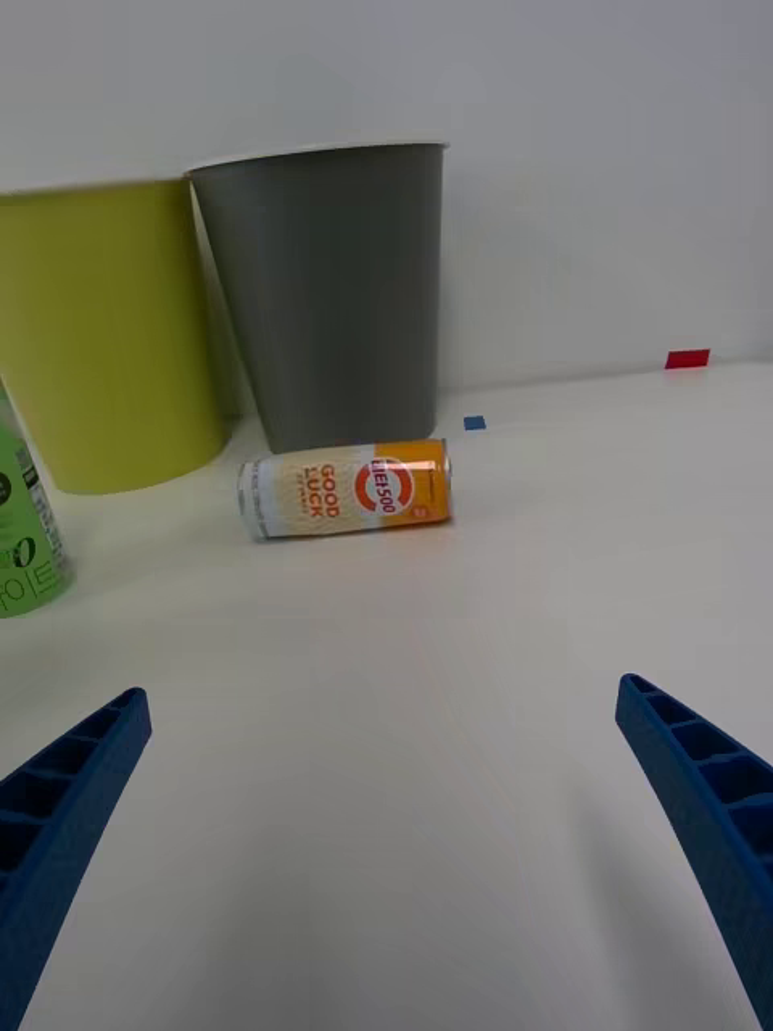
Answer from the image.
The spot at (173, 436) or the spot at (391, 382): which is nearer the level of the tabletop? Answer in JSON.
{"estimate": "spot at (173, 436)"}
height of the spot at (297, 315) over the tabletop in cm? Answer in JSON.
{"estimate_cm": 12.3}
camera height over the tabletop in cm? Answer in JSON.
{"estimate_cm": 19.3}
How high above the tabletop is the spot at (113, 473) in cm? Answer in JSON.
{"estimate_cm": 1.7}
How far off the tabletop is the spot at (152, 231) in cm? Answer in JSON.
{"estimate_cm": 19.3}
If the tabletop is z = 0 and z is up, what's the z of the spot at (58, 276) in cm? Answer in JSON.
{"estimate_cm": 17.2}
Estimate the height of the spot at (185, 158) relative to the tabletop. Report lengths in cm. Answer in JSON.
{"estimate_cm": 24.7}
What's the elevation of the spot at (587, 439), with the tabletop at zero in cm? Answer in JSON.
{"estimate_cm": 0.0}
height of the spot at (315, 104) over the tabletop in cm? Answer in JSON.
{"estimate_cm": 27.5}
